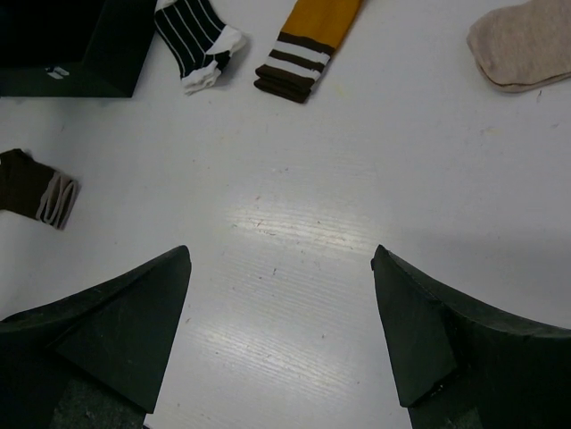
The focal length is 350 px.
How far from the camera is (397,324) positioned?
114mm

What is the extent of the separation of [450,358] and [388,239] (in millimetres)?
231

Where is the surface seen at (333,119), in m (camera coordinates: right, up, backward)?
(0.040, 0.094, -0.352)

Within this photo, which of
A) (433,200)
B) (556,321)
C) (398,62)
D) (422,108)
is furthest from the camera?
(398,62)

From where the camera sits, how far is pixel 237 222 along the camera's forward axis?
0.367 meters

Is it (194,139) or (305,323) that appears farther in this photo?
(194,139)

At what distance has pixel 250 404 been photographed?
31.4 centimetres

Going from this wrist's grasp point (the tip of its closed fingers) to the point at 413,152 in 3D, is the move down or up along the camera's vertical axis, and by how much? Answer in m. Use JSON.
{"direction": "up", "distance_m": 0.072}

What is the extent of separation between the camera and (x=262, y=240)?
350 mm

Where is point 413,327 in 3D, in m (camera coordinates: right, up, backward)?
(0.034, -0.033, -0.099)

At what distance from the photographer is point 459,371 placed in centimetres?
7.2

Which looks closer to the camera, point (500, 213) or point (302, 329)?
point (500, 213)

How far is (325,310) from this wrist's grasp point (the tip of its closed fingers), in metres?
0.176

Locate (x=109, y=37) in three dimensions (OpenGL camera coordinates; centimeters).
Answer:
(-23.4, 22.4, -44.3)

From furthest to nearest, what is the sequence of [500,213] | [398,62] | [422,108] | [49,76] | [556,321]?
[49,76] > [398,62] > [422,108] > [500,213] > [556,321]

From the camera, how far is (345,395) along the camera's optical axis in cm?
28.4

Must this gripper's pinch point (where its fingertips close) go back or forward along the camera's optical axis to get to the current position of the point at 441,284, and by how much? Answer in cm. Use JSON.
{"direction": "back", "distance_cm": 4.7}

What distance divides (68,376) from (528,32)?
37.4 centimetres

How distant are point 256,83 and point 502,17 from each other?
24.2 cm

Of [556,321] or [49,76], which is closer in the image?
[556,321]

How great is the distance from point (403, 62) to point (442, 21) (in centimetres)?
5.2

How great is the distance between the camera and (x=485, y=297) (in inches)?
10.32

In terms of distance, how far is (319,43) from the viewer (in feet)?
1.224

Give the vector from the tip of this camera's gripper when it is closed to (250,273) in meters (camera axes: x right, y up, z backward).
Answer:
(-0.037, -0.042, -0.197)

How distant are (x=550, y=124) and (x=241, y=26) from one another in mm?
355

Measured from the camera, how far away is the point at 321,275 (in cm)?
31.7

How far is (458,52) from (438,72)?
2.5 cm
